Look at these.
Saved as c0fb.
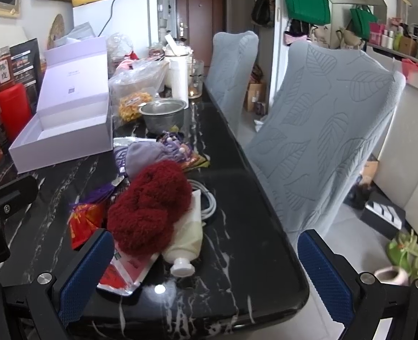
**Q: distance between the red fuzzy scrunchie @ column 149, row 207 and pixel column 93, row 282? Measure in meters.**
roughly 0.130 m

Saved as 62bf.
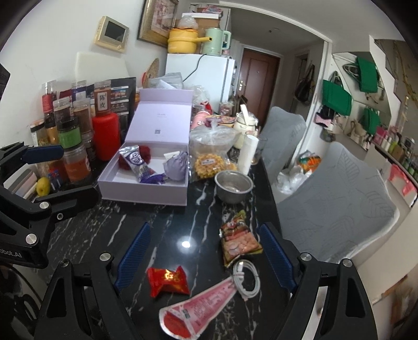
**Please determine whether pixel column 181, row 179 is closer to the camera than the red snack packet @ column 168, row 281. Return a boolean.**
False

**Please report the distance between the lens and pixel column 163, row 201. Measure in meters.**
0.370 m or so.

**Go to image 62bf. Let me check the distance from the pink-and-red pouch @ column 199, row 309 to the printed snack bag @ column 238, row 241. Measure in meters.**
0.143 m

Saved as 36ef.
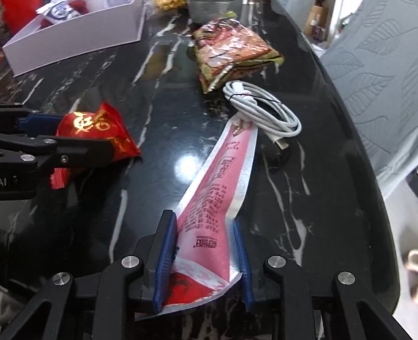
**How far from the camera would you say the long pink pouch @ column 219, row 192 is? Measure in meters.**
About 0.121 m from the camera.

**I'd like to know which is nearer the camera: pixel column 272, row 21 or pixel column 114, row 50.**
Pixel column 114, row 50, I think.

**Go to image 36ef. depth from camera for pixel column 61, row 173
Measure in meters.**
0.141 m.

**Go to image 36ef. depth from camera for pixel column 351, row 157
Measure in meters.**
It's about 0.163 m away.

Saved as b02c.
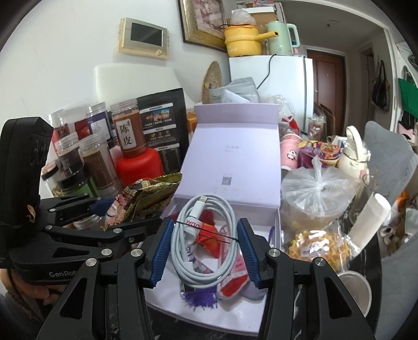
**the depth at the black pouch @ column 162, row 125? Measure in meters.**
Its depth is about 0.371 m.

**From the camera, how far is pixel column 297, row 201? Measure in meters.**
The depth is 0.239 m.

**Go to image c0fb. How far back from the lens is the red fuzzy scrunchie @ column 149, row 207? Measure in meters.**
0.209 m from the camera.

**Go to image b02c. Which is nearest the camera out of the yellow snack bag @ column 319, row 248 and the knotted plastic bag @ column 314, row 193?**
The nearer one is the yellow snack bag.

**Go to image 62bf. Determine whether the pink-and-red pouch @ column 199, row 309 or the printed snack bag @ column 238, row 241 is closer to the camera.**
The pink-and-red pouch is in front.

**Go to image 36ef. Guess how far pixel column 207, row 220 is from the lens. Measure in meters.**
0.108 m from the camera.

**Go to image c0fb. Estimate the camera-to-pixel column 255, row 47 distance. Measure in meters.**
That's 0.707 m.

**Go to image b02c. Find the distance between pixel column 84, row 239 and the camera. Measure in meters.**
Pixel column 84, row 239 sits about 0.083 m away.

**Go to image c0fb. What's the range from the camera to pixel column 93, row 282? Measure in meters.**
Roughly 0.080 m.

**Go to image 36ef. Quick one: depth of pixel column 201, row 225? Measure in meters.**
I'd estimate 0.107 m.

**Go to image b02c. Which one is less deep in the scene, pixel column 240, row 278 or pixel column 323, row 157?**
Pretty sure it's pixel column 240, row 278.

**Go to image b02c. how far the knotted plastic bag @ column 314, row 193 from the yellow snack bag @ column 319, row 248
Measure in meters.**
Around 0.095 m, point to point.

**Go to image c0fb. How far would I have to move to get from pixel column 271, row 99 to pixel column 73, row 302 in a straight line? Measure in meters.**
Close to 2.246 m.

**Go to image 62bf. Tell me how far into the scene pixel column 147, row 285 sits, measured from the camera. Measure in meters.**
Its depth is about 0.215 m.

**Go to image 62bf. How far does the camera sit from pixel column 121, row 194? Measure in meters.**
0.347 m from the camera.

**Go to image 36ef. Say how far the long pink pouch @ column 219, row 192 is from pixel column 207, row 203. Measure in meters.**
It comes to 0.010 m.

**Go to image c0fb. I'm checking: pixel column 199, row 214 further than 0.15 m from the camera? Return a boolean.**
True

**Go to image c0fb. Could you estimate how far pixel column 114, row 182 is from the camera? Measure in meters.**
0.250 m, roughly.

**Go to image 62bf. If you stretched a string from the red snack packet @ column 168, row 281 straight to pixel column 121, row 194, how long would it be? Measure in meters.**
Looks like 0.236 m.

